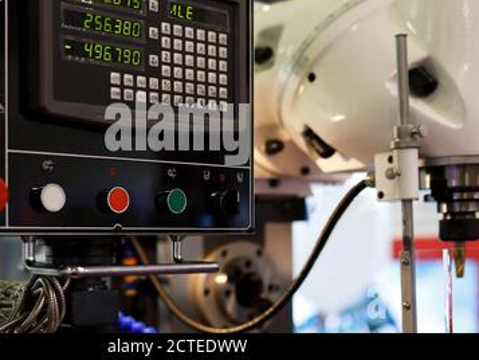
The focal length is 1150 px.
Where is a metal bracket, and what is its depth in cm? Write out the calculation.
Pixel: (114, 267)
Edge pixels: (26, 265), (218, 269)
Span in pixels = √((218 − 26)² + (269 − 265)²) = 192 px
Actual span ≈ 21.3 cm
Distance = focal length × actual span / span in pixels = 1150 × 21.3 / 192 = 127.6 cm
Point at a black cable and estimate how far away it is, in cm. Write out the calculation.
Pixel: (289, 289)
Edge pixels: (176, 316), (369, 182)
Span in pixels = √((369 − 176)² + (316 − 182)²) = 235 px
Actual span ≈ 31.5 cm
Distance = focal length × actual span / span in pixels = 1150 × 31.5 / 235 = 154.1 cm
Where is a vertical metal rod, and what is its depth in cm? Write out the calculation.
Pixel: (407, 206)
Edge pixels: (401, 34), (409, 332)
Span in pixels = √((409 − 401)² + (332 − 34)²) = 298 px
Actual span ≈ 36.1 cm
Distance = focal length × actual span / span in pixels = 1150 × 36.1 / 298 = 139.3 cm
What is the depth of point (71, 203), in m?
1.253
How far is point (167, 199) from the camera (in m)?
1.319
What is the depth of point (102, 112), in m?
1.274
